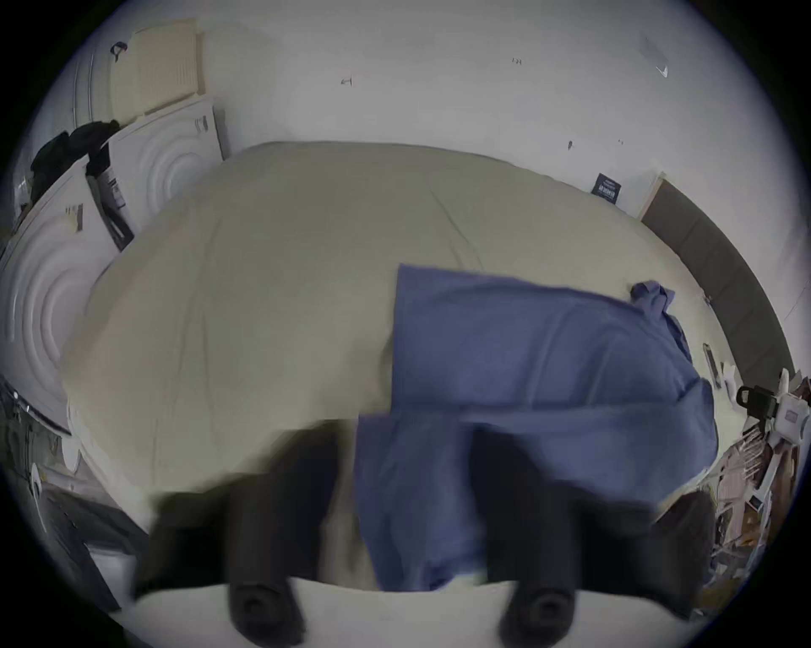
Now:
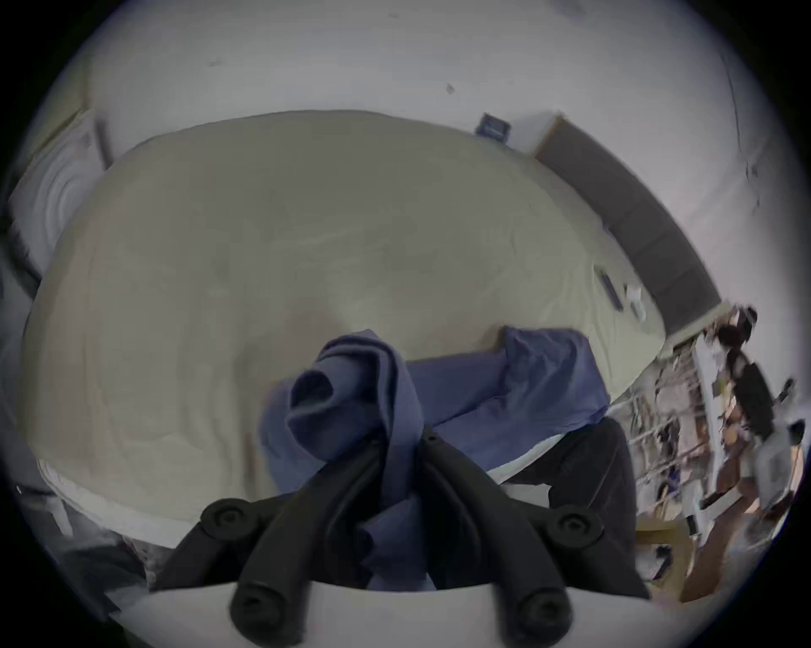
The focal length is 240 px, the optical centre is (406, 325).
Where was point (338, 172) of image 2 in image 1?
[511, 220]
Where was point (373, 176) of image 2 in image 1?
[541, 230]
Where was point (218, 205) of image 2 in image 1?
[398, 222]
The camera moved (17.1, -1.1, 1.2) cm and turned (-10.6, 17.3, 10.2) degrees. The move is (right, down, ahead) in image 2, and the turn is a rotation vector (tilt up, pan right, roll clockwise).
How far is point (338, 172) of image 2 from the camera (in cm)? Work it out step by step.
Match in image 1: (511, 220)
Lens distortion: too large to triangulate
Estimated depth ≈ 40.5 cm
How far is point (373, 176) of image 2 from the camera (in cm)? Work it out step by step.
Match in image 1: (541, 230)
Lens distortion: too large to triangulate
Estimated depth ≈ 42.6 cm
